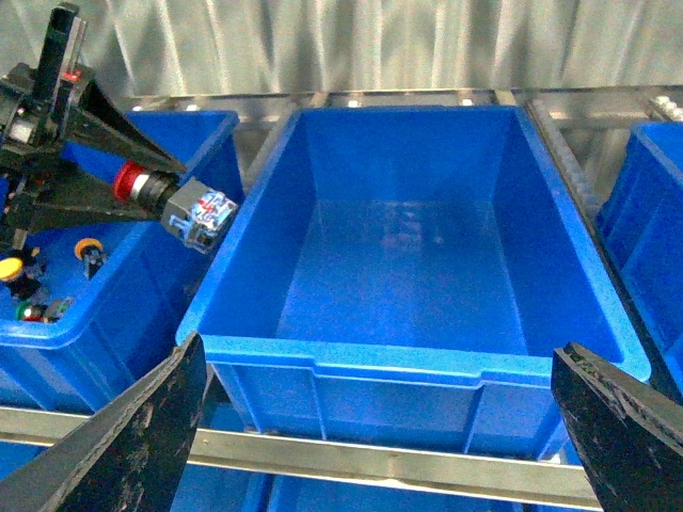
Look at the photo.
Q: From where this photo was taken, how far away is the red button at pixel <131, 180>, in mm?
A: 278 millimeters.
Q: Estimate the distance from the camera to the surface at <313, 226>. (in mm)
A: 749 millimeters.
Q: Give the depth of the surface at <162, 291> relative to the camera. (in mm)
A: 474 millimeters.
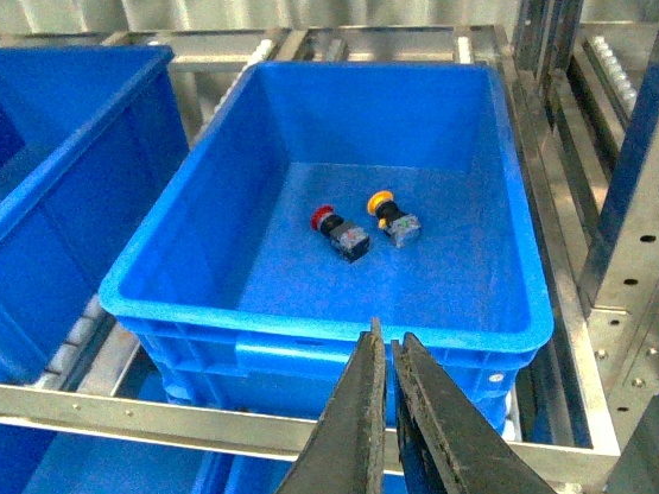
Q: From where this photo was taken, how far away is the yellow button at pixel <392, 219>, in mm?
A: 603 millimeters.
Q: Estimate the distance from the camera to the surface at <588, 396>. (in mm)
A: 381 millimeters.
Q: Give the depth of the red button at pixel <337, 230> relative to the camera. (in mm)
A: 591 millimeters.
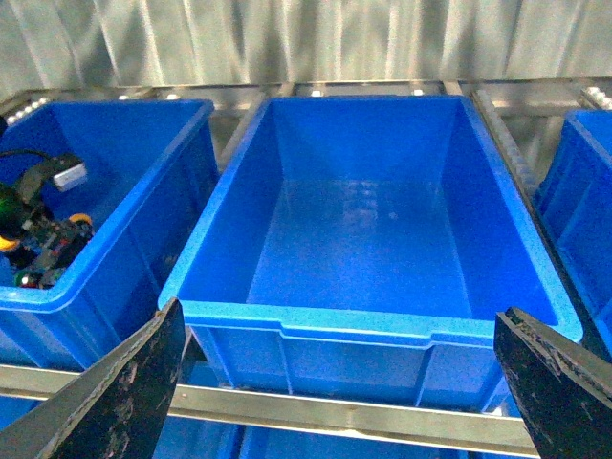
Q: From where this photo was taken, how far away is the surface at <399, 396>, in mm?
A: 412 millimeters.
Q: Estimate the distance from the camera to the surface at <262, 256>. (in mm)
A: 630 millimeters.
Q: Give the depth of the surface at <442, 185> relative to the camera. (in mm)
A: 741 millimeters.
